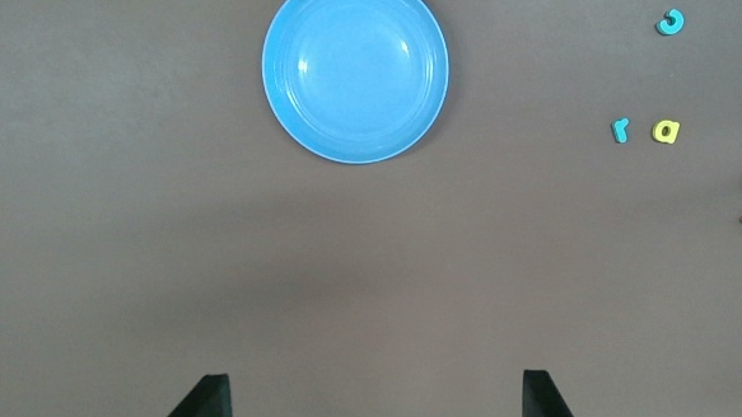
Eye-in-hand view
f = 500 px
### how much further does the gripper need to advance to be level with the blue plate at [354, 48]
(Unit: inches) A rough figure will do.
15

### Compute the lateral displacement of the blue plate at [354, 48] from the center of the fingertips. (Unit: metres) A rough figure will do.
0.05 to the left

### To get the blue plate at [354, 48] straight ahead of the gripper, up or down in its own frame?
up

